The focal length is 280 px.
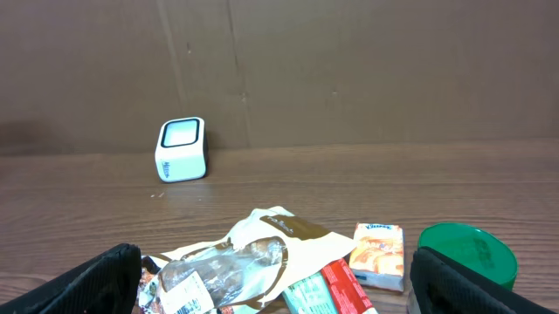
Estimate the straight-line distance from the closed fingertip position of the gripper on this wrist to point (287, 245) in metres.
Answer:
0.220

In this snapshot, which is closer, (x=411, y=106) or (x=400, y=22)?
(x=400, y=22)

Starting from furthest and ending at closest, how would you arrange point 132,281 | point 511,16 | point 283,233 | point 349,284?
point 511,16 → point 283,233 → point 349,284 → point 132,281

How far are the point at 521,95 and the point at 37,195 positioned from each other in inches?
37.19

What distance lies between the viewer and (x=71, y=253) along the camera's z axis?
0.383 meters

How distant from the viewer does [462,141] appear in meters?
0.573

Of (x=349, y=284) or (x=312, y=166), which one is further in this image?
(x=312, y=166)

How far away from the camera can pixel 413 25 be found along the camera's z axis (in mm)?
505

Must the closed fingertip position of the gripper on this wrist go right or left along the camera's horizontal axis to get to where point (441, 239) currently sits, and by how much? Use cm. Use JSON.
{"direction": "right", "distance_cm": 13.4}

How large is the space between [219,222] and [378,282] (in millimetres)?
228

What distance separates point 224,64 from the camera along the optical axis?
1.926ft

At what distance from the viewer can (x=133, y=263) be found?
0.300 feet

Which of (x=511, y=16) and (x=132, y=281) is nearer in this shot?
(x=132, y=281)

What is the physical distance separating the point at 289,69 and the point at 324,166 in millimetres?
207

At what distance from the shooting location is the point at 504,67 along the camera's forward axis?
1.677 ft

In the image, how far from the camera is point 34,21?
610 millimetres

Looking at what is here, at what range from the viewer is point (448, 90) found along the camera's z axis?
54.1cm

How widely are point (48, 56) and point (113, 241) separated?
51.2 cm

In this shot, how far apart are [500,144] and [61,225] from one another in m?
0.793

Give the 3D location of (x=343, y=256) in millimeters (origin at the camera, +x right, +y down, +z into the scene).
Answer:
(69, 105, 294)

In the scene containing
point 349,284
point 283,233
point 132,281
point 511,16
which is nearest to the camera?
point 132,281

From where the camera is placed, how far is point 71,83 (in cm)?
66.0

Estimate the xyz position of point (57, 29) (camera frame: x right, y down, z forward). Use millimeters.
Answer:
(-477, -275, 609)

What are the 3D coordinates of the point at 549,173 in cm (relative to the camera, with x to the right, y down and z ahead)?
(42.8, 2.7, 44.1)

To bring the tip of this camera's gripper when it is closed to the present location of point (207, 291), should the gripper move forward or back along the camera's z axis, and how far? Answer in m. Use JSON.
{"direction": "forward", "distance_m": 0.166}

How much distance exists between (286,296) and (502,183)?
1.257 ft

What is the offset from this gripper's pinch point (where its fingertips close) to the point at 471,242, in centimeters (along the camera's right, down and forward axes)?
(15.6, 3.5, 13.1)
